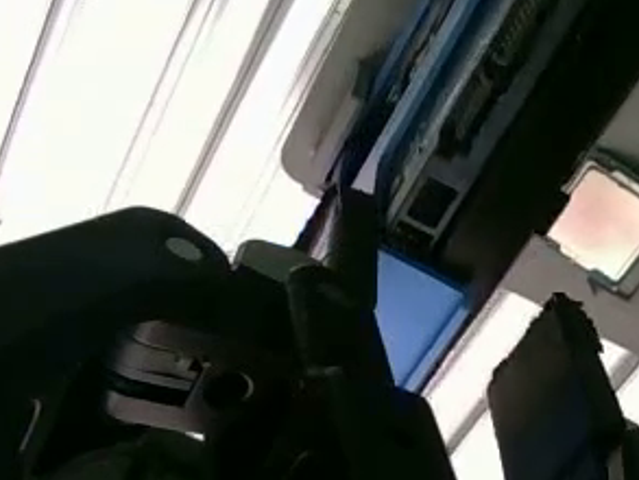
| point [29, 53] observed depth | 30.6 cm |
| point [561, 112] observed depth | 13.6 cm |
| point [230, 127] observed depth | 30.9 cm |
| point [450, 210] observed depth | 14.5 cm |
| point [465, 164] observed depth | 14.2 cm |
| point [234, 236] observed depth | 32.8 cm |
